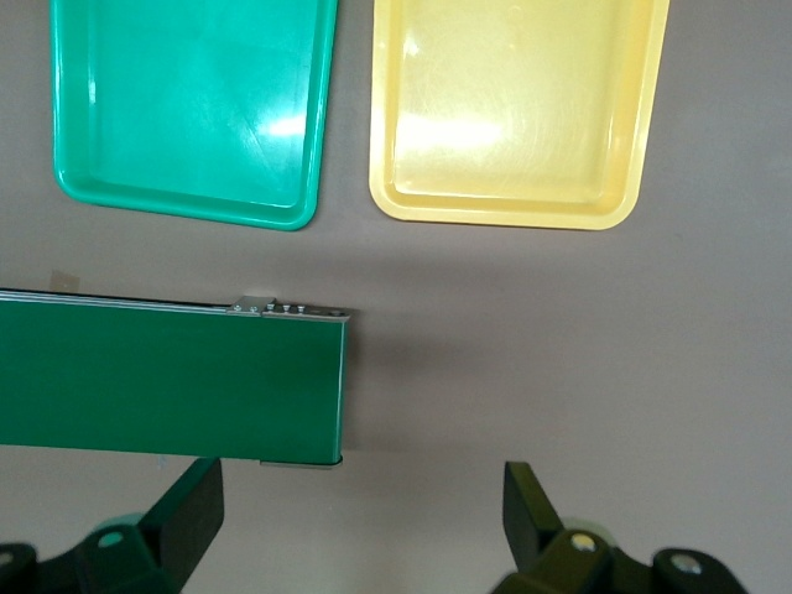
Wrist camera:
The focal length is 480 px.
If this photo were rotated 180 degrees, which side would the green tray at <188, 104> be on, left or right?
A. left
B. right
B.
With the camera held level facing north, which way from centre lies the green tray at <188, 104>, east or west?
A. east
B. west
B.
